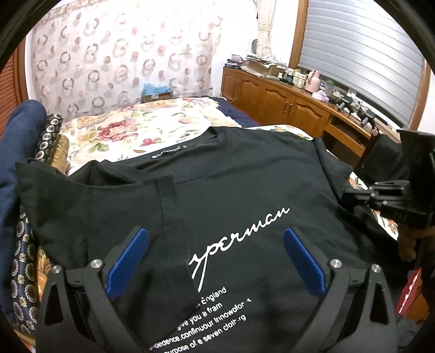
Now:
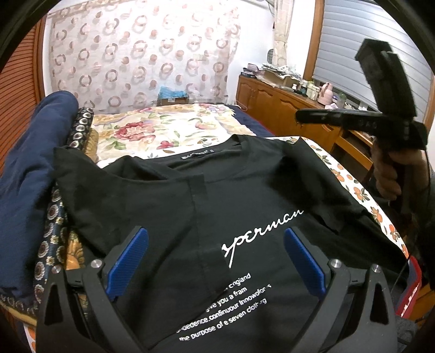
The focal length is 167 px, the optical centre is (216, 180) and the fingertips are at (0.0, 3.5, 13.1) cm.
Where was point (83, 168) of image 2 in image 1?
[46, 179]
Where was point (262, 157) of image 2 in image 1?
[242, 150]
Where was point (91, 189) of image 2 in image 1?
[56, 201]
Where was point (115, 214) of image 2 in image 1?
[81, 225]
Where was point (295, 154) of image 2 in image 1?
[280, 144]
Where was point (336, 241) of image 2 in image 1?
[328, 241]
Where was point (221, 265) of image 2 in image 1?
[189, 280]
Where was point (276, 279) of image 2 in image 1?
[256, 291]
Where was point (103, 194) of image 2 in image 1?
[68, 205]
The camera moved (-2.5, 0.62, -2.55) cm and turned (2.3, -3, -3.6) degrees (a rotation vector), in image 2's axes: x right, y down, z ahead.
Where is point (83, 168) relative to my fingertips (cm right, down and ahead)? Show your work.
Same point in image 1: (46, 179)
Lens distortion: too large to triangulate
Estimated depth ≈ 12.9 cm
Right of the camera ≈ -13.4 cm
Down from the camera ≈ -1.2 cm
Offset = (right, down, depth) - fingertips = (-13.4, -1.2, 12.9) - (0.0, 3.5, 13.1) = (-13.4, -4.7, -0.2) cm
Between the fingers? no
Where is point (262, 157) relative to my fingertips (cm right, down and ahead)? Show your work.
Same point in image 1: (242, 150)
Lens distortion: too large to triangulate
Estimated depth ≈ 29.6 cm
Right of the camera ≈ 8.5 cm
Down from the camera ≈ -4.2 cm
Offset = (right, down, depth) - fingertips = (8.5, -4.2, 29.6) - (0.0, 3.5, 13.1) = (8.5, -7.7, 16.5) cm
Between the fingers? no
